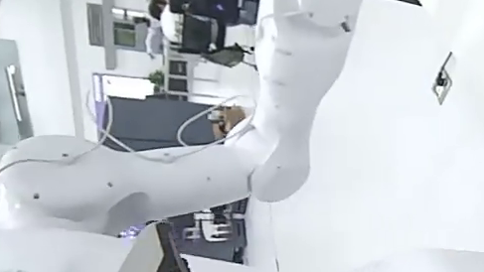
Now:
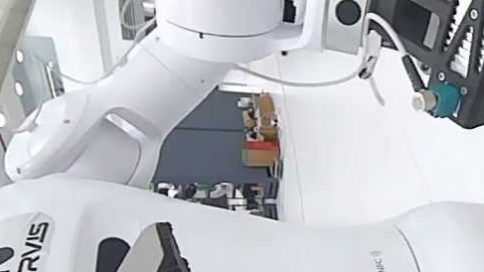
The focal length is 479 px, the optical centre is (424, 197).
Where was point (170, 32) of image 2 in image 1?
moved
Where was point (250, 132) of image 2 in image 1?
hidden
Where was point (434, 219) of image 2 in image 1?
[414, 267]
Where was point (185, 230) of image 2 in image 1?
out of view
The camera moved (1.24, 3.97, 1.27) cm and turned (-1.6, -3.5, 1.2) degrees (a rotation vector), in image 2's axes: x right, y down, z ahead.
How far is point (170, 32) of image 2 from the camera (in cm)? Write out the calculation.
In image 1: it moved, so can't triangulate
Depth by eye ≈ 28.8 cm
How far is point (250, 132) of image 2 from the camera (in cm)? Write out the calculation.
In image 1: hidden, so can't triangulate
Depth by eye ≈ 427.1 cm
